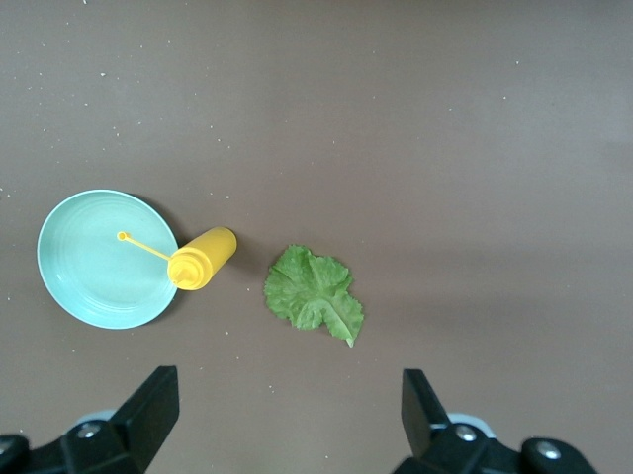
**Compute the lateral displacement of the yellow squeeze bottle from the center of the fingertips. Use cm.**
Left: 11.7 centimetres

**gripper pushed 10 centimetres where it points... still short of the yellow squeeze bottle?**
Yes

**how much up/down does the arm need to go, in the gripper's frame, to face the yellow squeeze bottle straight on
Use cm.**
Up: 0.5 centimetres

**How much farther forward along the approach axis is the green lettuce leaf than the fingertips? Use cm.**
Approximately 37.8 centimetres

